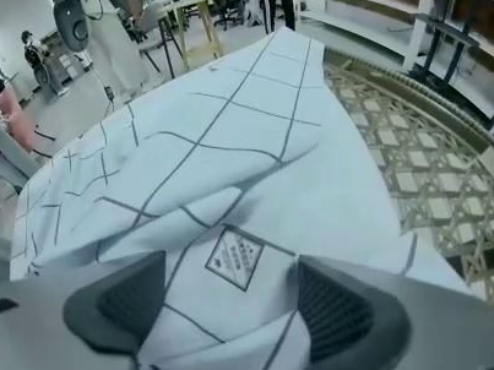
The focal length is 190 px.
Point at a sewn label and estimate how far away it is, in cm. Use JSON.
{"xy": [238, 256], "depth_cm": 12.9}
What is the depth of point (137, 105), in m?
0.275
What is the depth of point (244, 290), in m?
0.115
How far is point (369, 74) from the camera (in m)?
0.231
